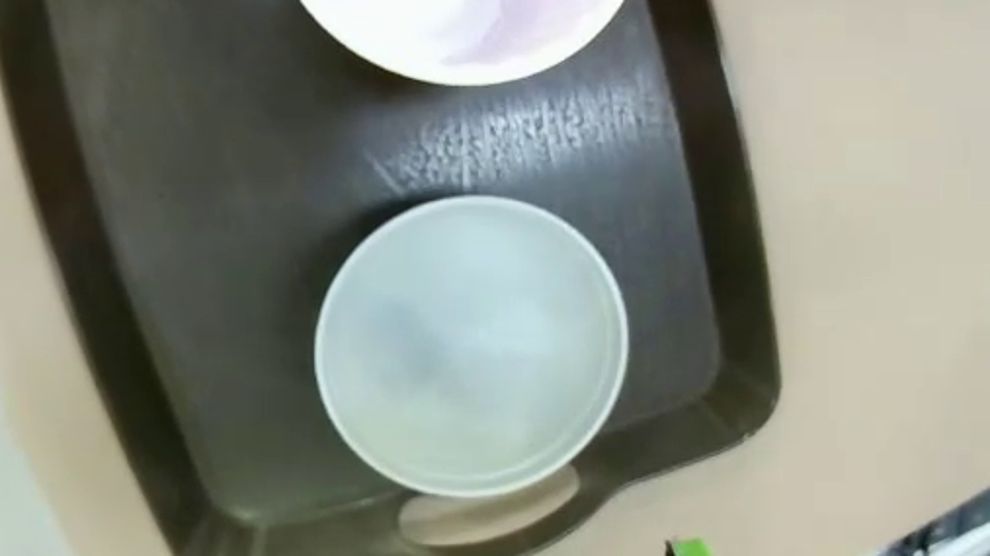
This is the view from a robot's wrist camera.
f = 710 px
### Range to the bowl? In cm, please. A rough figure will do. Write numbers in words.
twenty-eight centimetres

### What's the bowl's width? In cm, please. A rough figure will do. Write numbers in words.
eleven centimetres

